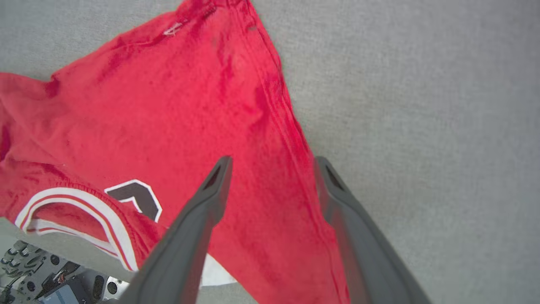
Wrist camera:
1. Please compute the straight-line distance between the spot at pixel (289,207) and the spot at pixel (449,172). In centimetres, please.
~15.3 cm.
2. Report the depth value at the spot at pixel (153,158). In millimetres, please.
~182 mm.
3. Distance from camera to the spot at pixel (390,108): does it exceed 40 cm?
No.
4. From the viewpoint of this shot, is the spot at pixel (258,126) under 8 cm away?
No.
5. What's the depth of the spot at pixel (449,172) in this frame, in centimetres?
~18.6 cm.
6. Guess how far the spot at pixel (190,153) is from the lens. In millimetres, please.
~185 mm.
